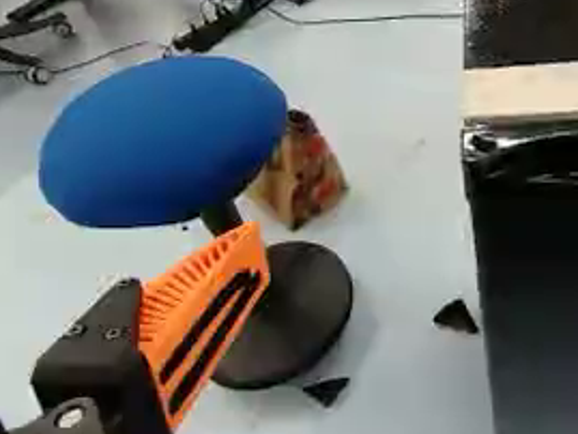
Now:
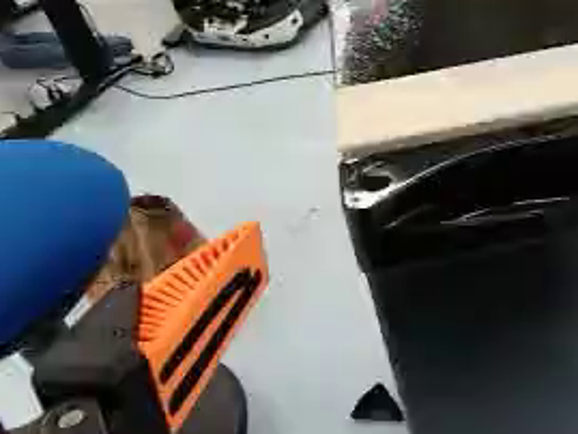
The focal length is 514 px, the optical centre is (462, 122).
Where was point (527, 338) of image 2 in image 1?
[577, 270]
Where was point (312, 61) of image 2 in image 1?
[436, 3]
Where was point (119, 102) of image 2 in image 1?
[270, 22]
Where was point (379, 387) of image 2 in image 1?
[459, 302]
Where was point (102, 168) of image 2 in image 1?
[271, 88]
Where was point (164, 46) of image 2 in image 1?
out of view
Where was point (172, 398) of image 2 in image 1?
on the gripper
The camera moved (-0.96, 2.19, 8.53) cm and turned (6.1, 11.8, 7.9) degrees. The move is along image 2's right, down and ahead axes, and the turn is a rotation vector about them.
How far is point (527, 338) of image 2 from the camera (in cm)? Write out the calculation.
Same point in image 1: (577, 270)
Lens distortion: small
Without the rotation = (577, 270) rotated by (-6.1, -11.8, -7.9) degrees = (495, 316)
Parallax in x = 495 - 527 = -32 px
Pixels from centre = 495 - 462 = 33 px
Depth = (focal length * move right - pixels from centre * move ahead) / parallax = (514 * (-0.96) - 33 * 8.53) / (-32) = (-493.44 - 281.49) / (-32) = -774.93 / (-32) = 24.2 cm
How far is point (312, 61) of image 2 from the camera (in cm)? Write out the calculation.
Same point in image 1: (436, 3)
Lens distortion: small
Without the rotation = (436, 3) rotated by (-6.1, -11.8, -7.9) degrees = (316, 68)
Parallax in y = 68 - 61 = 7 px, too small to triangulate
Depth by eye: about 203.2 cm
